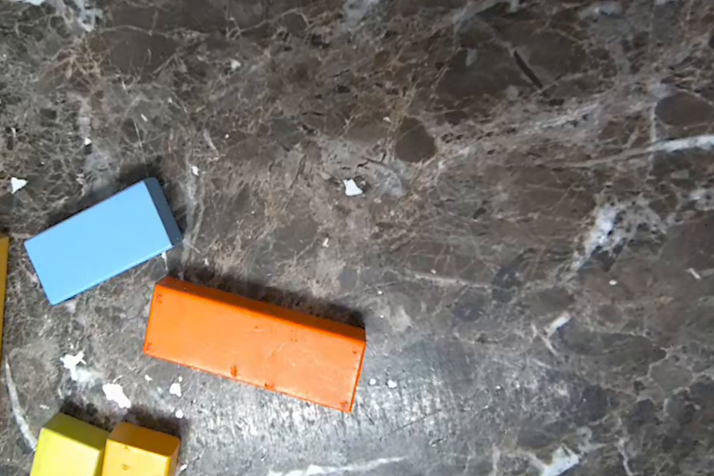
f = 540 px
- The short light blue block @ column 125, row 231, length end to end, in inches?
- approx. 2.4 inches
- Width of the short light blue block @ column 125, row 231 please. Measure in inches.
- approx. 1.1 inches
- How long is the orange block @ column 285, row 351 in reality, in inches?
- approx. 3.4 inches
